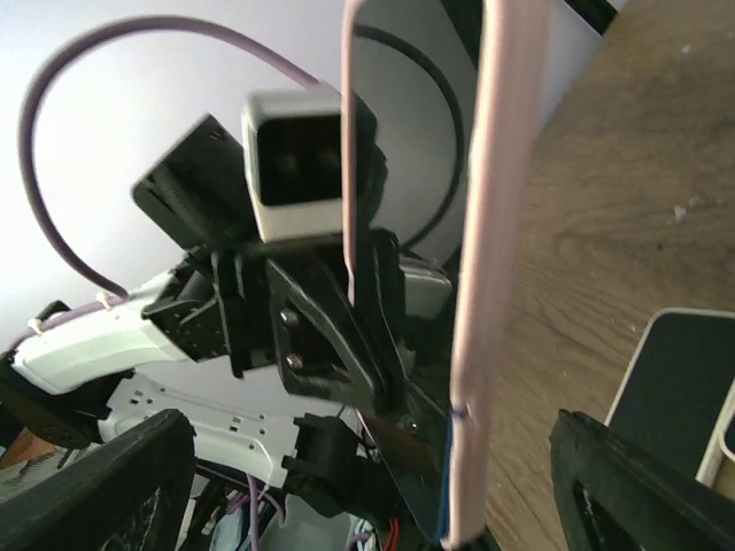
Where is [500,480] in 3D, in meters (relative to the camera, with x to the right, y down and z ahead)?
(0.126, 0.191, 0.415)

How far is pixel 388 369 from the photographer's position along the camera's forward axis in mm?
148

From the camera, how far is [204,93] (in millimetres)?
668

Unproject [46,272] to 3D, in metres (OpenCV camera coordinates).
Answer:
(-0.494, -0.004, 0.687)

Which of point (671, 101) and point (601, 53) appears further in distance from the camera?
point (601, 53)

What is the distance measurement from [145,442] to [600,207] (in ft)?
1.723

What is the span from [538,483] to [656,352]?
146 mm

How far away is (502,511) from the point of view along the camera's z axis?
0.394m

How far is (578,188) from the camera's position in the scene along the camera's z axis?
0.550m

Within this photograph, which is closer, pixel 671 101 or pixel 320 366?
pixel 320 366

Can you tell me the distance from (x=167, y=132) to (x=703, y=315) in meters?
0.689

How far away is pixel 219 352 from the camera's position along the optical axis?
0.329 meters

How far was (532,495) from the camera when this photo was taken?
14.78 inches

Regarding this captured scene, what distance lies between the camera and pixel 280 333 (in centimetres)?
19.6

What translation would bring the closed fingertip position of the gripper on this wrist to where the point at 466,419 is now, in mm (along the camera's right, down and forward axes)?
(22, -1, 7)

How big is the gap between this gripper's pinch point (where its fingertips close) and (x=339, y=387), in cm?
7.3

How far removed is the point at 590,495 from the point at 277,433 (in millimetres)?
436

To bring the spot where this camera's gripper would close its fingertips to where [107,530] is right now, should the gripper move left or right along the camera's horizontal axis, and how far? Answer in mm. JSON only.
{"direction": "left", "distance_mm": 40}

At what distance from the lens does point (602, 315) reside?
41.2 centimetres

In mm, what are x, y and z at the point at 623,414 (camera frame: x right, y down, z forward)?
(191, 103, 329)

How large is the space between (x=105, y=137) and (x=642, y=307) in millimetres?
718

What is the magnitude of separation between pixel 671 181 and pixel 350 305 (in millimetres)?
403

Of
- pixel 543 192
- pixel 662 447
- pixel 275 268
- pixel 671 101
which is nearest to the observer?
pixel 275 268

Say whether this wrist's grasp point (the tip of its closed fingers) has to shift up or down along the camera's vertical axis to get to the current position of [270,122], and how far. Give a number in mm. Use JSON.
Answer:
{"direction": "up", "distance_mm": 92}

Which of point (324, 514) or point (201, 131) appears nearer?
point (201, 131)

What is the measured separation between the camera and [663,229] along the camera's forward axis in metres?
0.403

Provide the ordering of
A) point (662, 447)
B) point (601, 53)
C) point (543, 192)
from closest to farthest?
point (662, 447) < point (543, 192) < point (601, 53)
